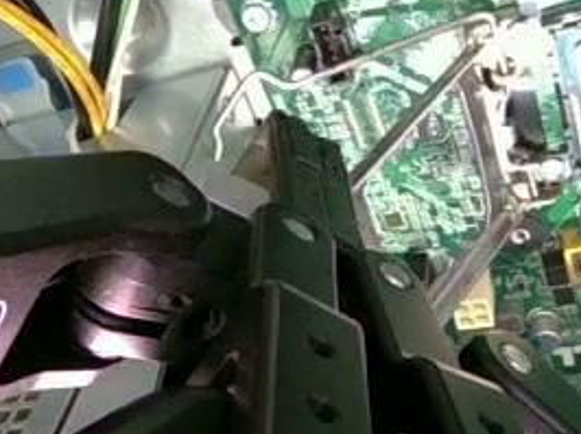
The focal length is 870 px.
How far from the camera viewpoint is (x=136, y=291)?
0.11m

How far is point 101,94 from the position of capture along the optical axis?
202mm

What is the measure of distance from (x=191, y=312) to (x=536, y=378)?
4.7cm

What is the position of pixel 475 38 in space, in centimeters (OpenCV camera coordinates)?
(4.0, -3.9, 19.3)

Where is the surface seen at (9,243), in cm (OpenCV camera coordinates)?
(-3.0, 0.3, 9.1)

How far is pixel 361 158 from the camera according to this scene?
0.724 feet

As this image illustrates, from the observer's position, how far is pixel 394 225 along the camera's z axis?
0.23 meters

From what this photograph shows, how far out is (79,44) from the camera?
225 millimetres

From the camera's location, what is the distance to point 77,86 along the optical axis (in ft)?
0.63

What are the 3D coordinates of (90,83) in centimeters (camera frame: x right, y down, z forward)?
(-4.6, -3.0, 19.5)

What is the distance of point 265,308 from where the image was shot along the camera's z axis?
9.6cm

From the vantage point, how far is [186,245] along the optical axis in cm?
11.2

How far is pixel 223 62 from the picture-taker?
0.726 feet
